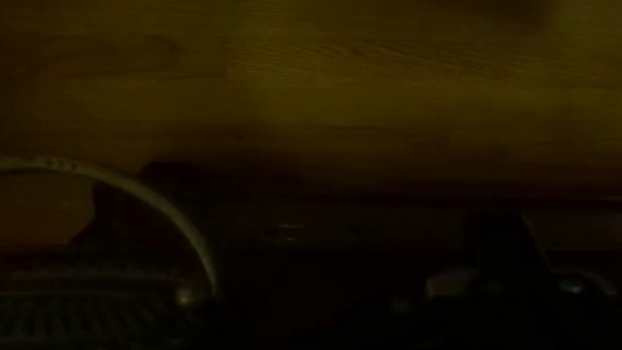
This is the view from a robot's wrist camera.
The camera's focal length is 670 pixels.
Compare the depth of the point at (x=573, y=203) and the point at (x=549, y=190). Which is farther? The point at (x=549, y=190)
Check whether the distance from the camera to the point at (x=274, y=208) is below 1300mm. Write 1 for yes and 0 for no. 1
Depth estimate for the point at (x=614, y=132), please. 854mm
